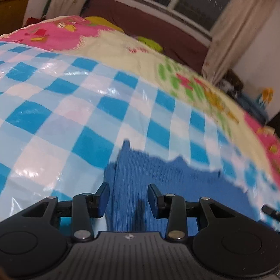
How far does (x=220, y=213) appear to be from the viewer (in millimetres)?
79

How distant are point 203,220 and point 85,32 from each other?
2.499ft

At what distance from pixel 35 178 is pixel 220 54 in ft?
6.717

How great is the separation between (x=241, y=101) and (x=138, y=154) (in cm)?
152.6

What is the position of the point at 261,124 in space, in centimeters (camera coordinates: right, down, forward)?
(116.0, -16.4, 120.1)

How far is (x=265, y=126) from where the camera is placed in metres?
1.173

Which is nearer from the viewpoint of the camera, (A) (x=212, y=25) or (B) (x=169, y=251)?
(B) (x=169, y=251)

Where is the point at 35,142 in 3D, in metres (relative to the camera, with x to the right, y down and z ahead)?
(-0.128, 0.001, 0.167)

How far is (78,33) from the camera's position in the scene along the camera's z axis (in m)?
0.527

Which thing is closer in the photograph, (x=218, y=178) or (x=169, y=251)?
(x=169, y=251)

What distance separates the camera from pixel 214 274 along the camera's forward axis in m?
0.035

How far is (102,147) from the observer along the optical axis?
8.93 inches

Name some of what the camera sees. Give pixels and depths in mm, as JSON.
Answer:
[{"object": "blue knit garment", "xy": [138, 177], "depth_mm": 218}, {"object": "checkered sheet", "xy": [41, 120], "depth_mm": 192}]

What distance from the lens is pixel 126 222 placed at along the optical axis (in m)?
0.164

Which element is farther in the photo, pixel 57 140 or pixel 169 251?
pixel 57 140

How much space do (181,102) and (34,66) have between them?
0.376 m

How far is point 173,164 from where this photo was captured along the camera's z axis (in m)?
0.278

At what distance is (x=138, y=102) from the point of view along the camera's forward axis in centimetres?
33.8
